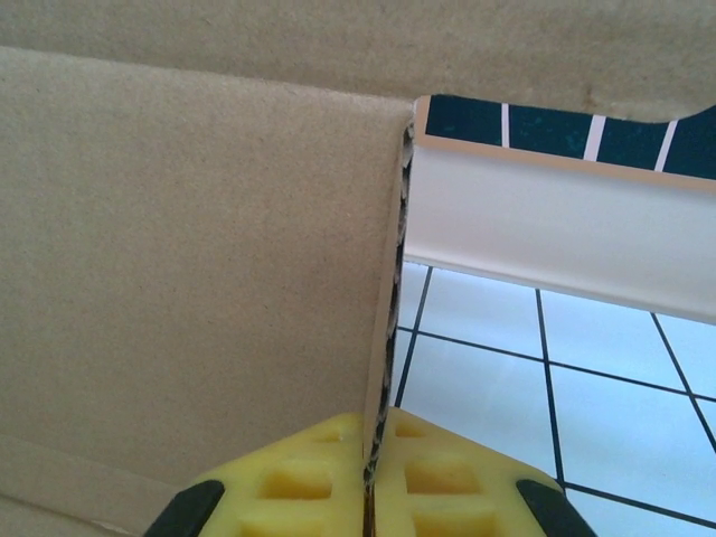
Does the camera see the spot at pixel (269, 91) at a greater distance than the spot at pixel (610, 497)? Return JSON.
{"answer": false}
Does the camera see the spot at pixel (533, 411) at a greater distance than the spot at pixel (427, 267)? Return JSON.
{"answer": false}
Does the camera see the spot at pixel (412, 310) at a greater distance than the spot at pixel (305, 285)? Return JSON.
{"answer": true}
is the spot at pixel (557, 443) further away than 17 centimetres from cam
Return JSON.
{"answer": true}
